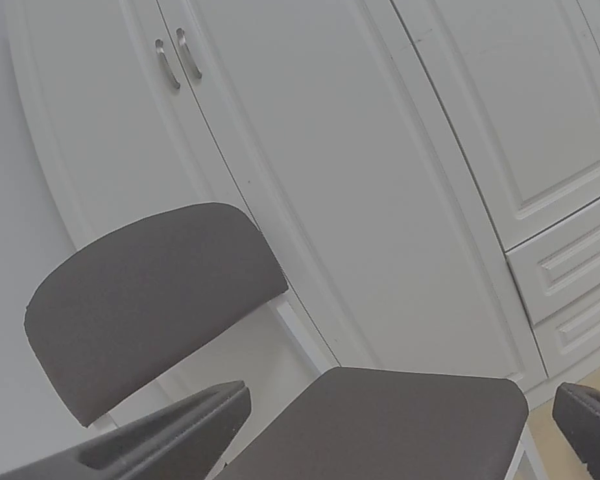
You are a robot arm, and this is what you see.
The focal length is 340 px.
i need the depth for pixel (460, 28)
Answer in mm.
502 millimetres
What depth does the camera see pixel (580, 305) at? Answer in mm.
573 millimetres
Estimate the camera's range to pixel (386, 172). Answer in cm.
57.9 centimetres
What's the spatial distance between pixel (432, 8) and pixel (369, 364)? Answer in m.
0.711 metres
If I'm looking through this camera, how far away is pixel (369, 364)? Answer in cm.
66.4 centimetres
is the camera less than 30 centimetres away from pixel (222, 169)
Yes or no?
no
